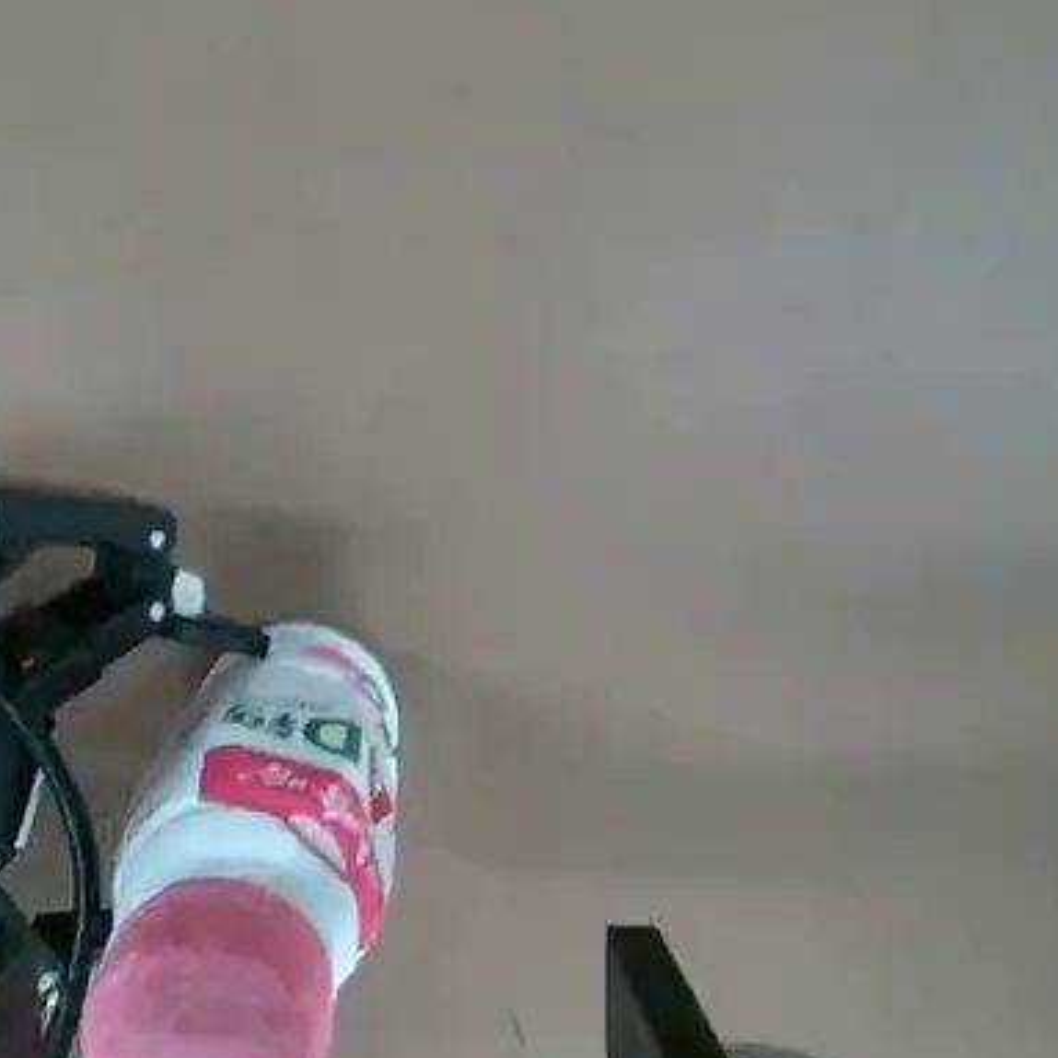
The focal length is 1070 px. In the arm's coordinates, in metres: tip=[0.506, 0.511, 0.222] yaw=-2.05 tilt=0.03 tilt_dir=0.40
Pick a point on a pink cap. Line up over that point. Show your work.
Pink cap: pixel (211, 1009)
Spot straight below the gripper: (361, 772)
Gap right in the image: about -0.020 m
Gap up in the image: about -0.018 m
Image right, in the arm's axes = (cos(yaw), sin(yaw)) = (cos(-2.05), sin(-2.05)) = (-0.461, -0.887)
Image up, in the arm's axes = (-sin(yaw), cos(yaw)) = (0.887, -0.461)
Move = gap right * image right + gap up * image up = -0.020 * (-0.461, -0.887) + (-0.018) * (0.887, -0.461) = (-0.007, 0.026) m
New position = tip + move = (0.506, 0.511) + (-0.007, 0.026) = (0.499, 0.537) m
Length of the move = sqrt((-0.007)^2 + 0.026^2) = 0.027 m
Lined up to begin with (within 0.02 m)? 0.027 >= 0.02, so no
